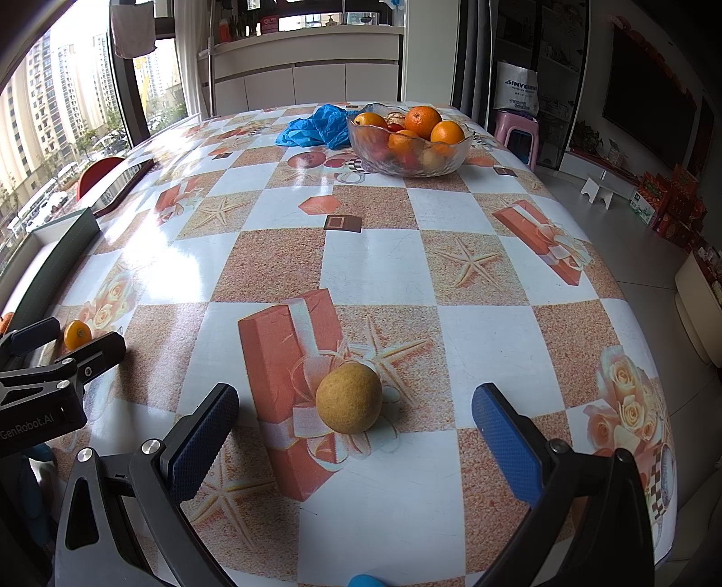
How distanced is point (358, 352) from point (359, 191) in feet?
0.493

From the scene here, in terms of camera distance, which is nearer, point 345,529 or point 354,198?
point 345,529

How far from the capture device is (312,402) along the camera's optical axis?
0.113 meters

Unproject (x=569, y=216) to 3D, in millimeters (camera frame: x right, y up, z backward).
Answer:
(211, 90, -201)

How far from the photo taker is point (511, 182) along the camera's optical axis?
23.5 cm

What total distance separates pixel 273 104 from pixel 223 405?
67.13 inches

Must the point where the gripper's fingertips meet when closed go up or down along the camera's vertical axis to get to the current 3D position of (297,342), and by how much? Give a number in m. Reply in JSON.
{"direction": "up", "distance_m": 0.020}

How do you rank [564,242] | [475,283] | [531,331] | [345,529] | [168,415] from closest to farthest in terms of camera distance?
[345,529] → [168,415] → [531,331] → [475,283] → [564,242]

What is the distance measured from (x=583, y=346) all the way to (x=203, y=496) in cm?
21.0

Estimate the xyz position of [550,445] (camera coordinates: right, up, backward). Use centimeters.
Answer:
(5.9, -4.1, -6.0)

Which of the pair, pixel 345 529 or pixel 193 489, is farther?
pixel 345 529

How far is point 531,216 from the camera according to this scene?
0.198 metres

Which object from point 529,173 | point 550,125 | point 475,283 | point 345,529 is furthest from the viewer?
point 550,125

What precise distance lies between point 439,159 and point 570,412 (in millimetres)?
216

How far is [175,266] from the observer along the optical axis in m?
0.167

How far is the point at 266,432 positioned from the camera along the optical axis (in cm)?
10.4

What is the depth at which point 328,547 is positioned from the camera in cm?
7.5

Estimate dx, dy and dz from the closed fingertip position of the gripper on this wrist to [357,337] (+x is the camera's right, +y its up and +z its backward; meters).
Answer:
(0.000, 0.023, -0.004)

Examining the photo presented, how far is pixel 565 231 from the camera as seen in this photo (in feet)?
0.604

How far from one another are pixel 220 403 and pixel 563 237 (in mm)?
261

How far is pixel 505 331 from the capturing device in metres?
0.134

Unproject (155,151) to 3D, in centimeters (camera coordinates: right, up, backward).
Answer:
(-40.7, 32.2, -39.1)

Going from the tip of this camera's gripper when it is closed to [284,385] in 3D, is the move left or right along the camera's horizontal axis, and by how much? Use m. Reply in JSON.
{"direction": "left", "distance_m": 0.032}

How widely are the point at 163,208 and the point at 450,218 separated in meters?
0.274

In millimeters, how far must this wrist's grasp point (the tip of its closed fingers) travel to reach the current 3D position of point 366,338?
23

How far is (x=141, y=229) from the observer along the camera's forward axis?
203 millimetres

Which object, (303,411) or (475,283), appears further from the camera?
(475,283)
